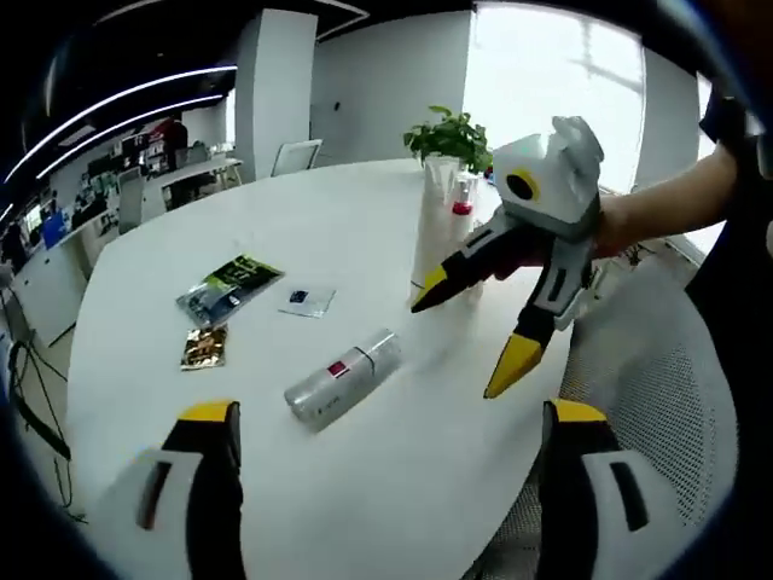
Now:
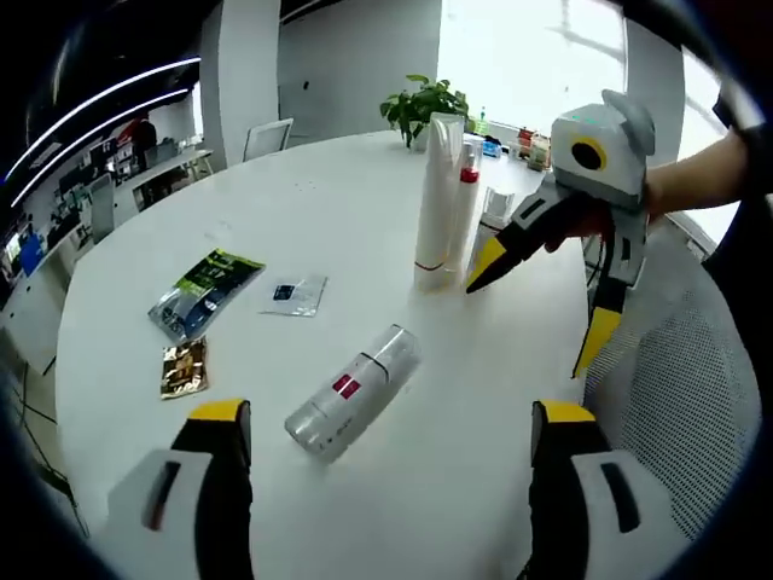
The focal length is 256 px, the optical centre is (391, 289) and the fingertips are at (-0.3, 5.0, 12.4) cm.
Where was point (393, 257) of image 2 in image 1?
[394, 275]
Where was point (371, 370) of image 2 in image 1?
[362, 362]
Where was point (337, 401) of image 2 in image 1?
[330, 382]
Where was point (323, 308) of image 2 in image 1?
[330, 312]
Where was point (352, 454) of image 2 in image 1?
[336, 428]
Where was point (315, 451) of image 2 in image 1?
[307, 419]
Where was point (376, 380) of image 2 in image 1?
[364, 369]
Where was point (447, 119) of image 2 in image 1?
[441, 161]
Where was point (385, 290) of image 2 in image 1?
[384, 302]
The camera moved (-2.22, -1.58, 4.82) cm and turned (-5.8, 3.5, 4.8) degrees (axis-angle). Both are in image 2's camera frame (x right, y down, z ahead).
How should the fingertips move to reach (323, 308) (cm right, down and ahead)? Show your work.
In image 1: (330, 312)
Lens distortion: small
Without the rotation = (330, 312) rotated by (5.8, -3.5, -4.8) degrees = (315, 292)
Shift in y = 292 - 308 = -16 px
Pixels from centre = 292 - 289 = 3 px
Depth = (focal length × move down - pixels from centre × move ahead) / shift = (256 × (-1.58) - 3 × 4.82) / (-16) = (-404.48 - 14.46) / (-16) = -418.94 / (-16) = 26.2 cm
Right of the camera ≈ -7.2 cm
Down from the camera ≈ 2.0 cm
Offset = (right, down, depth) - fingertips = (-7.2, 2.0, 26.2) - (-0.3, 5.0, 12.4) = (-6.9, -3.0, 13.8) cm
Between the fingers? no
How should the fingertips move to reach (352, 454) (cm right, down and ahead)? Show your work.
In image 1: (336, 428)
Lens distortion: too large to triangulate
Estimated depth ≈ 15.5 cm
Right of the camera ≈ -2.8 cm
Down from the camera ≈ 12.0 cm
Offset = (right, down, depth) - fingertips = (-2.8, 12.0, 15.5) - (-0.3, 5.0, 12.4) = (-2.5, 7.0, 3.1) cm
Between the fingers? no
